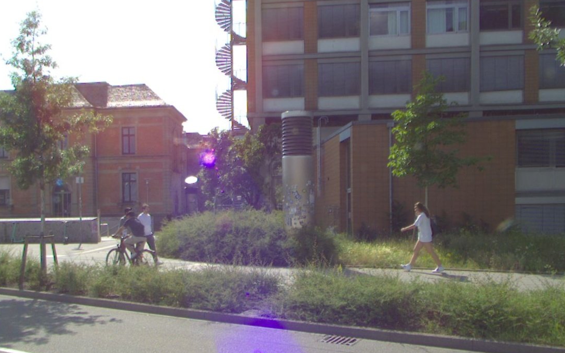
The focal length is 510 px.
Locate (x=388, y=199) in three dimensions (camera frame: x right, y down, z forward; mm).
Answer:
(4331, 961, 21746)

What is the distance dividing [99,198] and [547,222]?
1435 inches

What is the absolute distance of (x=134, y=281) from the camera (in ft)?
30.8

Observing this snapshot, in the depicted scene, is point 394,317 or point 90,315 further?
point 90,315

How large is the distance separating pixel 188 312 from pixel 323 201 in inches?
813

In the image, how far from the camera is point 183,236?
16.9 m

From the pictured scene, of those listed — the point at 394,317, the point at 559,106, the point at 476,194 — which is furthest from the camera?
the point at 559,106

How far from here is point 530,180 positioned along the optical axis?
21720mm

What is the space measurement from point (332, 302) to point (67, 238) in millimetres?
21532

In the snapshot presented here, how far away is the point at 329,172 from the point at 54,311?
1959 centimetres

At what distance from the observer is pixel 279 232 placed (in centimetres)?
1509

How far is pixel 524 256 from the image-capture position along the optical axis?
42.8ft

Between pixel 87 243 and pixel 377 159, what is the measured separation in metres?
15.2

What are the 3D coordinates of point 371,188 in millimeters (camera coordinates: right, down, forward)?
(3646, 495, 21814)

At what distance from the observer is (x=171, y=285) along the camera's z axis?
9.08 meters

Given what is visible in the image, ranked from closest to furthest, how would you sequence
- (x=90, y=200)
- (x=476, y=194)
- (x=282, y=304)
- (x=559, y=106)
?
(x=282, y=304) → (x=476, y=194) → (x=559, y=106) → (x=90, y=200)

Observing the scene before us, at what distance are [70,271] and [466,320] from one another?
7.64 metres

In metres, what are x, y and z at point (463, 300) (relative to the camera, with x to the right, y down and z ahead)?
(2.45, 1.64, 7.14)

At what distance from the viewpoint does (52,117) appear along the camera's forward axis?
11.6 meters

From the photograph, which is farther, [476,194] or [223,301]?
[476,194]

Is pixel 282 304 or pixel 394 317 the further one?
pixel 282 304

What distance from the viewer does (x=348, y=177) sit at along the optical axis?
80.1ft

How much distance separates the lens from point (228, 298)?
27.0 feet
